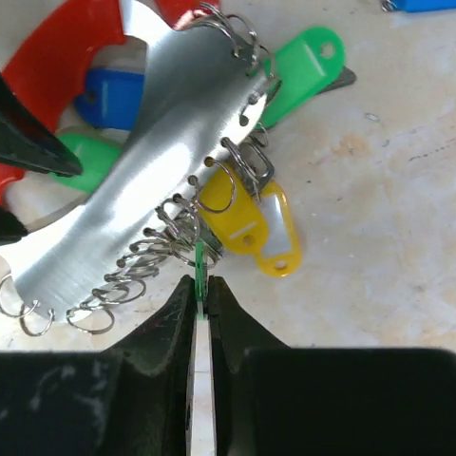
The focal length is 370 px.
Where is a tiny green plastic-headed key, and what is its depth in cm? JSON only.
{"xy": [311, 62], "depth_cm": 14.4}
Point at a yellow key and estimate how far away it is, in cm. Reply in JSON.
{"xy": [278, 258], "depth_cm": 17.9}
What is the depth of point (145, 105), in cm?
14.7
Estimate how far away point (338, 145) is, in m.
0.160
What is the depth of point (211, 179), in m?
0.154
